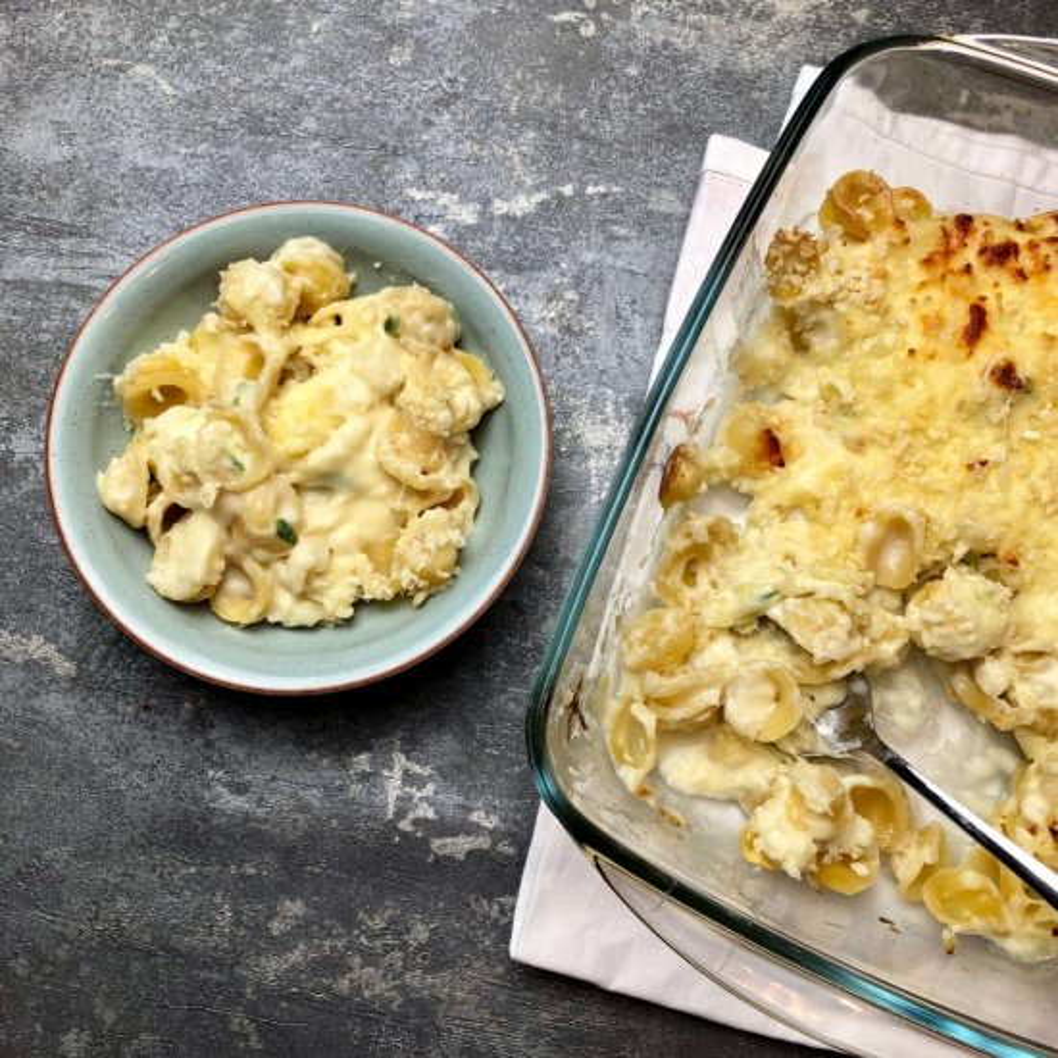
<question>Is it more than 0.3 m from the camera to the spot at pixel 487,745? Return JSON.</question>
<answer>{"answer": true}</answer>
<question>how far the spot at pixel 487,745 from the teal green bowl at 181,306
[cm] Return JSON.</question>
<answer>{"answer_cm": 17}</answer>
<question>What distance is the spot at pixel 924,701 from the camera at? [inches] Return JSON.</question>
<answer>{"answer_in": 23}</answer>
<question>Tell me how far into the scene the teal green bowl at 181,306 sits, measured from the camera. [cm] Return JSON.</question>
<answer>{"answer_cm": 61}</answer>
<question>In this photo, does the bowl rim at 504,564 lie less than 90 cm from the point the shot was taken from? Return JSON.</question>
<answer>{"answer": true}</answer>
